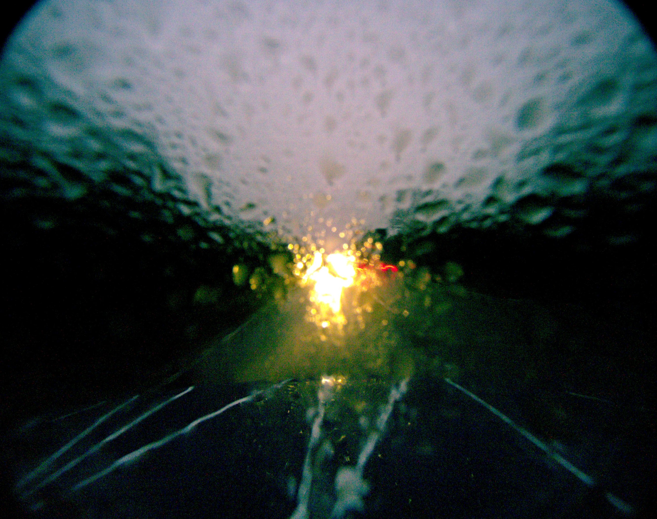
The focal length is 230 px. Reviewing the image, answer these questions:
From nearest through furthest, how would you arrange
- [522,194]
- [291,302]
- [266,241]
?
[291,302], [522,194], [266,241]

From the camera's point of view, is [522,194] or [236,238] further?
[236,238]

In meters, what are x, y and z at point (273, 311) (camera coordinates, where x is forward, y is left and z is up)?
(7.62, 1.87, -1.63)

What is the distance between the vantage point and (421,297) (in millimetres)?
9461

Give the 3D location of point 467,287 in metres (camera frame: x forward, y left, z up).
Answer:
(12.89, -7.67, -1.40)

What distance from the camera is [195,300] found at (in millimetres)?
15434

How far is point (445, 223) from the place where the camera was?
2188 cm

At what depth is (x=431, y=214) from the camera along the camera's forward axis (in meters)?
30.3

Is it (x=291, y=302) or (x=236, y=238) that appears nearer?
(x=291, y=302)

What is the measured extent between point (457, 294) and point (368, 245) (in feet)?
29.5

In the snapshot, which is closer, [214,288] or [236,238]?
[214,288]

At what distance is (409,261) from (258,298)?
23.2m

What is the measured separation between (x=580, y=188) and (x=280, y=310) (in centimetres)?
1562

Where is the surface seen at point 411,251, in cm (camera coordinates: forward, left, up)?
(2830, -998, 136)

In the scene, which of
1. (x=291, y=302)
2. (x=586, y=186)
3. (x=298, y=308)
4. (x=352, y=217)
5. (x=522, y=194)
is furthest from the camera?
(x=352, y=217)

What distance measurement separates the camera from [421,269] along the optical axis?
946 inches

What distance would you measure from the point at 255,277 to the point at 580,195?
21087 millimetres

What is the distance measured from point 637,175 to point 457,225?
10.8m

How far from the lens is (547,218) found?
39.6 feet

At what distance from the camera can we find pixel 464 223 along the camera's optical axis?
18.7 metres

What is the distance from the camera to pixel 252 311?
7.75 m

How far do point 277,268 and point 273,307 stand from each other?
22.1 m

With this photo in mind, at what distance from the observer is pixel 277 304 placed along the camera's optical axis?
8842 millimetres
